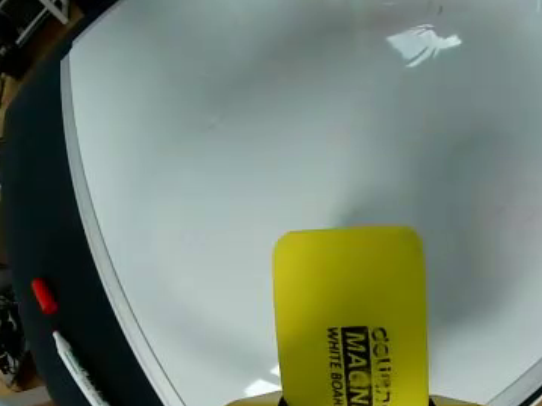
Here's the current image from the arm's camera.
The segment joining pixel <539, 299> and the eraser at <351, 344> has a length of 6.0 in.
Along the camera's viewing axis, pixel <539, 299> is 5.4 in out.
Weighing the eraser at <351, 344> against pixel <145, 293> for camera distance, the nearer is the eraser at <351, 344>.
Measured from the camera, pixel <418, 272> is 3.3 in away.
